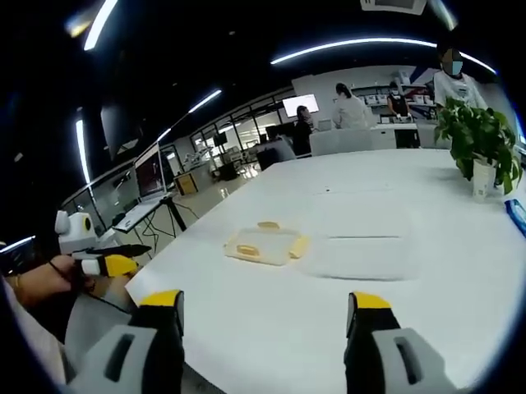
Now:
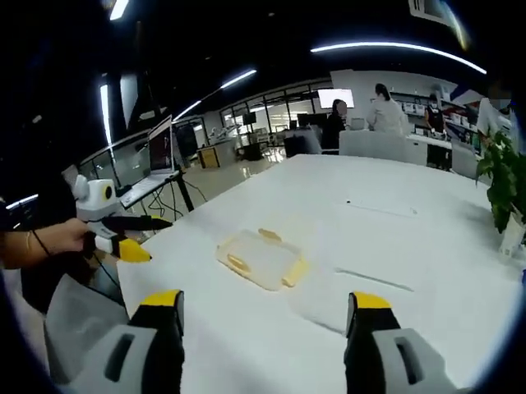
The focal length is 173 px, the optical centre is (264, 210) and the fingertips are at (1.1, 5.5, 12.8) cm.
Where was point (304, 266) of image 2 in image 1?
[305, 241]
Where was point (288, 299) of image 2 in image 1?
[298, 267]
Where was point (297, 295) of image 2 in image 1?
[305, 262]
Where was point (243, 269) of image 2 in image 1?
[254, 254]
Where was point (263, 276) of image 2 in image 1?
[272, 255]
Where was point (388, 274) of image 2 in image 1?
[374, 232]
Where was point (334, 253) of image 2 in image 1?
[325, 227]
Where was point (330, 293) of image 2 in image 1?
[332, 254]
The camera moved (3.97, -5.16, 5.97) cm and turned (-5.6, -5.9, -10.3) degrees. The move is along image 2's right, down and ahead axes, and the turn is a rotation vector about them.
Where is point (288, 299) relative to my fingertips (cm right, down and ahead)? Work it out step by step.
Match in image 1: (298, 267)
Lens distortion: too large to triangulate
Depth ≈ 24.3 cm
Right of the camera ≈ 3.8 cm
Down from the camera ≈ 14.0 cm
Offset = (right, down, depth) - fingertips = (3.8, 14.0, 24.3) - (1.1, 5.5, 12.8) = (2.7, 8.5, 11.5) cm
Between the fingers? no
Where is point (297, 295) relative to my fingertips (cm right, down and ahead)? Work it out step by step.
Match in image 1: (305, 262)
Lens distortion: too large to triangulate
Depth ≈ 24.5 cm
Right of the camera ≈ 5.2 cm
Down from the camera ≈ 13.4 cm
Offset = (right, down, depth) - fingertips = (5.2, 13.4, 24.5) - (1.1, 5.5, 12.8) = (4.1, 7.9, 11.7) cm
Between the fingers? no
